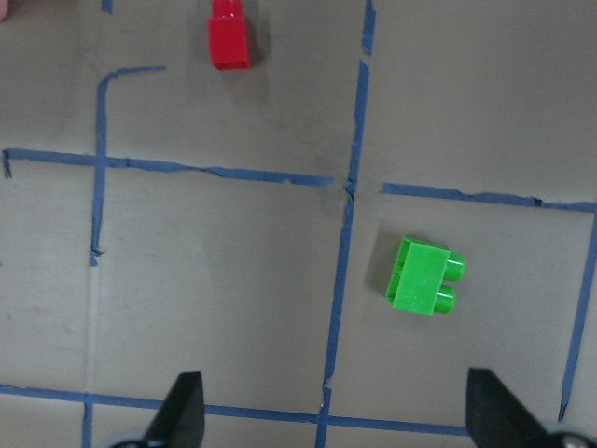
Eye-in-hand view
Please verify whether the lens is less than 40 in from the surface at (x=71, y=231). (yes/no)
Yes.
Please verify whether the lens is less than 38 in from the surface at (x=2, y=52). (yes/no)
Yes.
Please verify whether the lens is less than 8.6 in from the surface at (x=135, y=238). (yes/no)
No.
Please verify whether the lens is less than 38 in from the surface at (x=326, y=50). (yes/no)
Yes.
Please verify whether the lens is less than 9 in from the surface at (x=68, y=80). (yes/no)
No.
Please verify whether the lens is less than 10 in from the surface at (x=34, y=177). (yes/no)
No.
